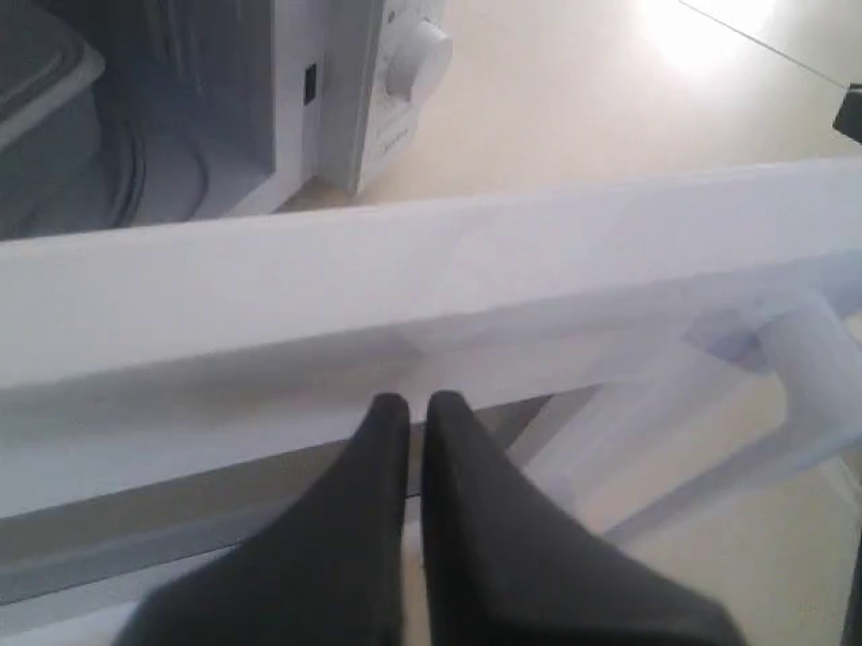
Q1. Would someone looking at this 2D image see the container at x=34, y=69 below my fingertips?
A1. No.

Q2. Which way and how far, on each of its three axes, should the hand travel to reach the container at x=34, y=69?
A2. Left 16.5 centimeters, then up 6.1 centimeters, then forward 19.1 centimeters.

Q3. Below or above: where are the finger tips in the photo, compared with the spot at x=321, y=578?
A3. Above.

